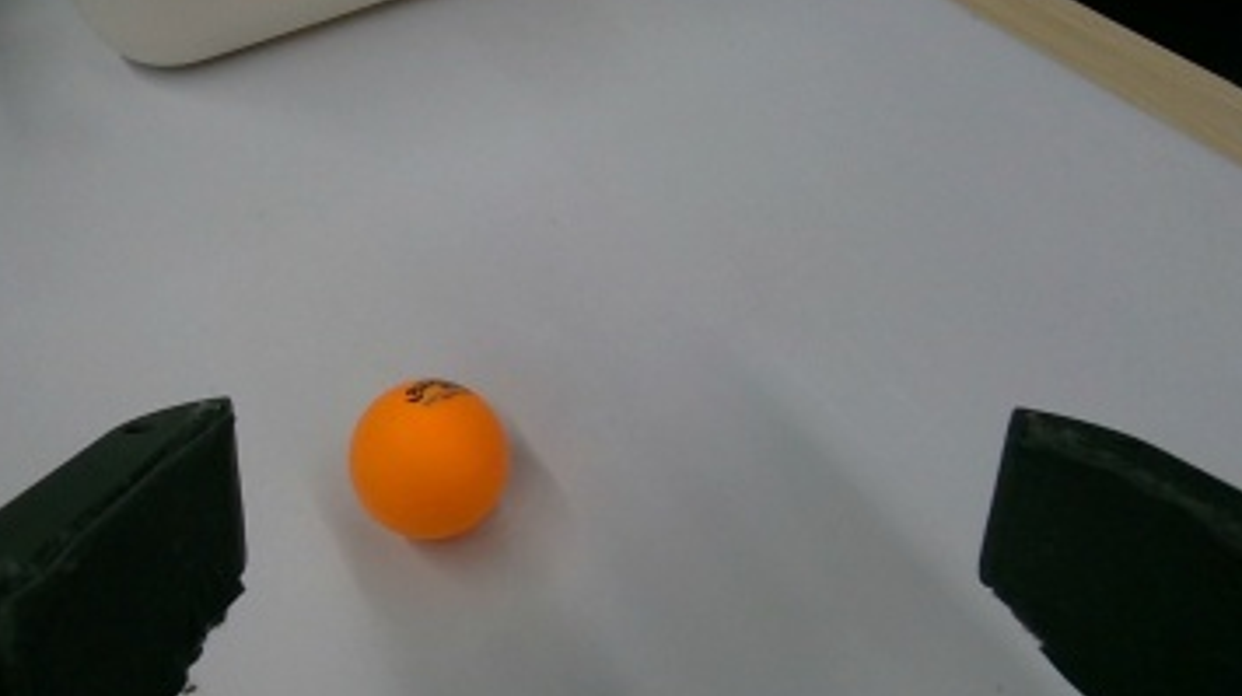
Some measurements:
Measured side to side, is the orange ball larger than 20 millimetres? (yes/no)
yes
